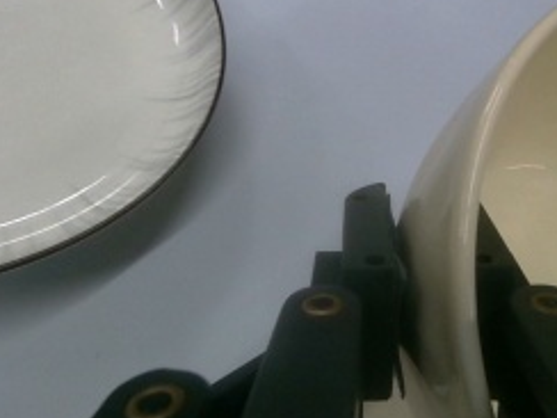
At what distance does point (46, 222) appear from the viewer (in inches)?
6.83

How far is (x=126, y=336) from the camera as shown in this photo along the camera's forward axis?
0.177 meters

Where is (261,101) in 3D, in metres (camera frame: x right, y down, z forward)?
(-0.007, -0.048, 0.223)

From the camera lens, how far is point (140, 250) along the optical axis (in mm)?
188

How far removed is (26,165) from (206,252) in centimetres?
6.7

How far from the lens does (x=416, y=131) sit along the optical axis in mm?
237

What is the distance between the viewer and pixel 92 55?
0.205 meters

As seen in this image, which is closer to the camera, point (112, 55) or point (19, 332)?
point (19, 332)

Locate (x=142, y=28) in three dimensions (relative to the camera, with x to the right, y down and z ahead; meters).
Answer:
(-0.054, -0.073, 0.209)

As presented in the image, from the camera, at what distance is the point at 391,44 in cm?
25.5

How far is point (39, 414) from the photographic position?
164 millimetres

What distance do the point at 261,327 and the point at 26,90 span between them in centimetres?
12.2

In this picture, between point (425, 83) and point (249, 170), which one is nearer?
point (249, 170)

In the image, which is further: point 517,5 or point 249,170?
point 517,5

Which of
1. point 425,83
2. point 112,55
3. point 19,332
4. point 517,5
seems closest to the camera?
point 19,332

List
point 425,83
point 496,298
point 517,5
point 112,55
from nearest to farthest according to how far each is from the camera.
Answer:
point 496,298 → point 112,55 → point 425,83 → point 517,5

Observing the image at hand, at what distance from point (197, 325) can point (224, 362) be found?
16mm

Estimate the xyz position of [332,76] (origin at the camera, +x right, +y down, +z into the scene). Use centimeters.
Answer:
(2.6, -6.4, 23.8)

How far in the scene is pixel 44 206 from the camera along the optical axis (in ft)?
0.586

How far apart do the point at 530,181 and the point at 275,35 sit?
0.491 ft

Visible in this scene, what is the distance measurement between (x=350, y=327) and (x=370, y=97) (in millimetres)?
193

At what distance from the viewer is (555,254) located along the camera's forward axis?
131 millimetres

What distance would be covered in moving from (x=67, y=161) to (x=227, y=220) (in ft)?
0.194
